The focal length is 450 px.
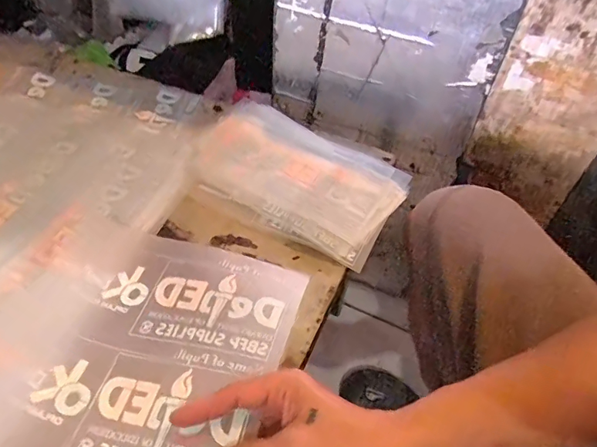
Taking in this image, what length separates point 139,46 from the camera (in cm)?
107.6

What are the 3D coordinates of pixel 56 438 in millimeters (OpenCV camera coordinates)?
(-183, 162, 339)

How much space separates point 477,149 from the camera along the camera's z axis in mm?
649

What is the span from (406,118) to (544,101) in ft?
0.58

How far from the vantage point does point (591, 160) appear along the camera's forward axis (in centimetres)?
59.6

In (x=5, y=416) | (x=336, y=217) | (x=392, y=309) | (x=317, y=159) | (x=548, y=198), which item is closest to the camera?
(x=5, y=416)

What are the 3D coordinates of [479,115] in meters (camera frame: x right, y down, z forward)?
(0.246, -0.146, 0.610)

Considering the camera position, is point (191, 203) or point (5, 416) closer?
point (5, 416)

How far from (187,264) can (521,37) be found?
0.46 m

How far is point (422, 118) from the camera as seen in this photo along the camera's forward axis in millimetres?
652

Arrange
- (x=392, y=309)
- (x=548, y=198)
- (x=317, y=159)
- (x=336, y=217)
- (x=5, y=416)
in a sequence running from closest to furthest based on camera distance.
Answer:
1. (x=5, y=416)
2. (x=336, y=217)
3. (x=317, y=159)
4. (x=548, y=198)
5. (x=392, y=309)

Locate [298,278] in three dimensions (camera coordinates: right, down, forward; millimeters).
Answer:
(0, 54, 441)

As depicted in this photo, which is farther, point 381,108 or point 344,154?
point 381,108

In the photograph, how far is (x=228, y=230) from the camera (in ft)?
1.70

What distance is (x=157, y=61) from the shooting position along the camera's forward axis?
1.09 metres

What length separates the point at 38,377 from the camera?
0.36m

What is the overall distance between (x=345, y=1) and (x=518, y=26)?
0.683ft

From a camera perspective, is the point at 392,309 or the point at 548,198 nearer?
the point at 548,198

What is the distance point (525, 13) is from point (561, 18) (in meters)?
0.04

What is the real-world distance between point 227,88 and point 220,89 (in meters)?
0.02

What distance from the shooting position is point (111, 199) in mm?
539

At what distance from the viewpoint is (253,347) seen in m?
0.38

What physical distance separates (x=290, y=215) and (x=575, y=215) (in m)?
0.44
